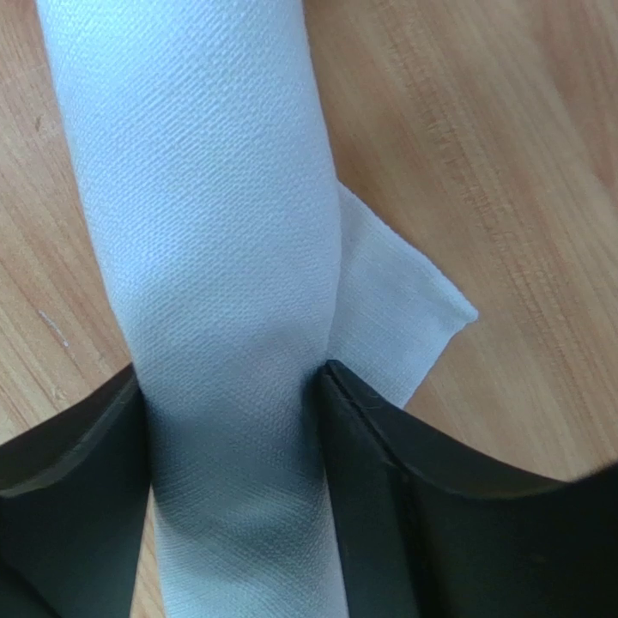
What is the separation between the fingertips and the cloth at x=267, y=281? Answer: About 1.7 in from the cloth at x=267, y=281.
